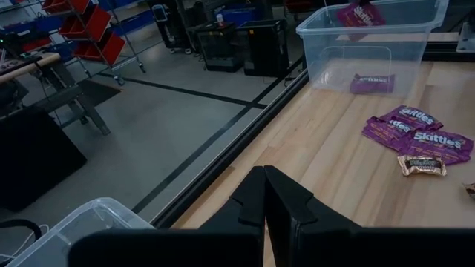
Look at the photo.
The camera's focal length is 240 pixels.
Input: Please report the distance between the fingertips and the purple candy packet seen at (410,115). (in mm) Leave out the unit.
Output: 431
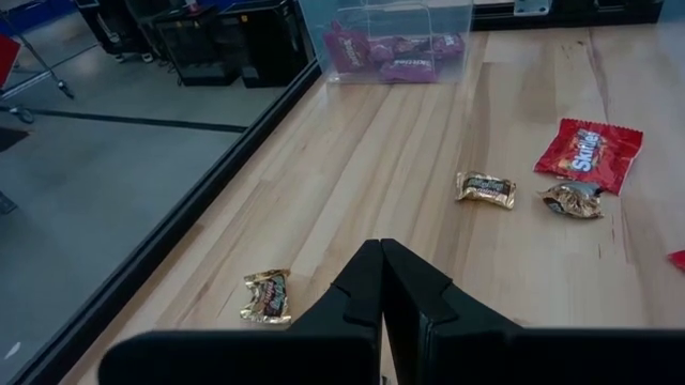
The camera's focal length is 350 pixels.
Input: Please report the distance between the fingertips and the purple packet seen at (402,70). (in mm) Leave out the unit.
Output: 433
